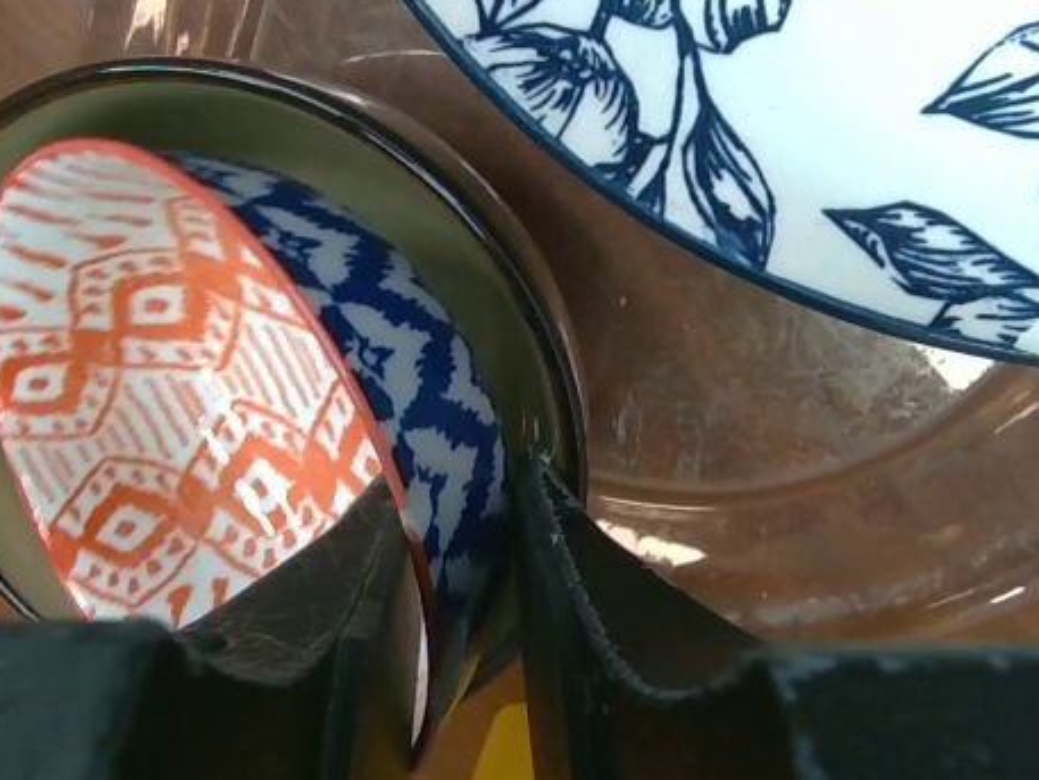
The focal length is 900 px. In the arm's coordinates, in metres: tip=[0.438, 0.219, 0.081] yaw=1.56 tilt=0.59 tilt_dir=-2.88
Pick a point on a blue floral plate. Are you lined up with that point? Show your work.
Blue floral plate: pixel (860, 48)
Going straight down, the gripper lands at: (468, 471)
Error right in the image ≈ 0.051 m
Error up in the image ≈ 0.067 m
Image right, in the arm's axes = (cos(yaw), sin(yaw)) = (cos(1.56), sin(1.56)) = (0.011, 1.000)
Image up, in the arm's axes = (-sin(yaw), cos(yaw)) = (-1.000, 0.011)
Move = error right · image right + error up · image up = 0.051 · (0.011, 1.000) + 0.067 · (-1.000, 0.011) = (-0.066, 0.052) m
Goal = tip + move = (0.438, 0.219) + (-0.066, 0.052) = (0.372, 0.271) m
Length of the move = √((-0.066)² + 0.052²) = 0.084 m
Lined up (within 0.02 m)? 0.084 ≥ 0.02, so no
